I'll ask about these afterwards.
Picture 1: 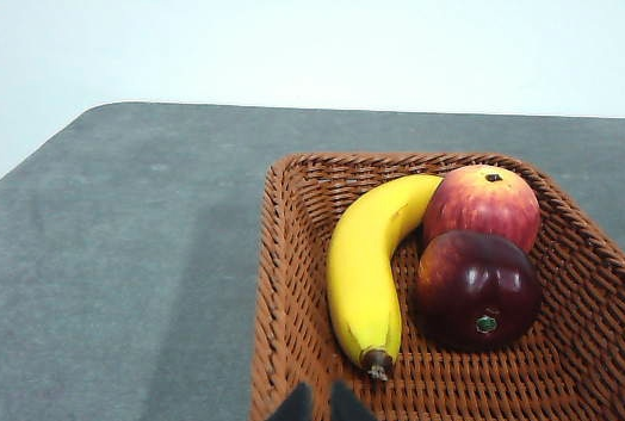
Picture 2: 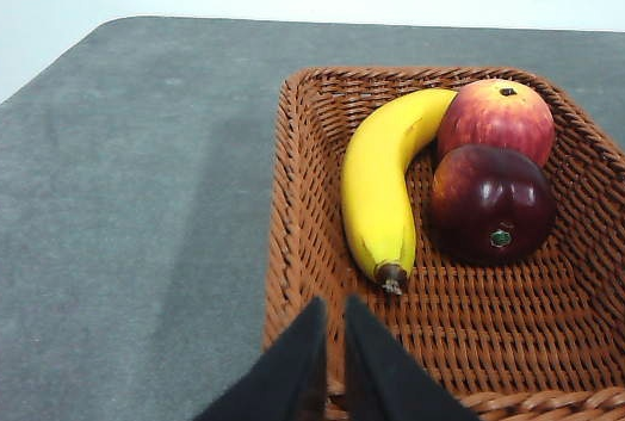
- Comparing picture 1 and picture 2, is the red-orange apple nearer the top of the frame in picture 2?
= yes
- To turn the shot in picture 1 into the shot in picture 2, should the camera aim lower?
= yes
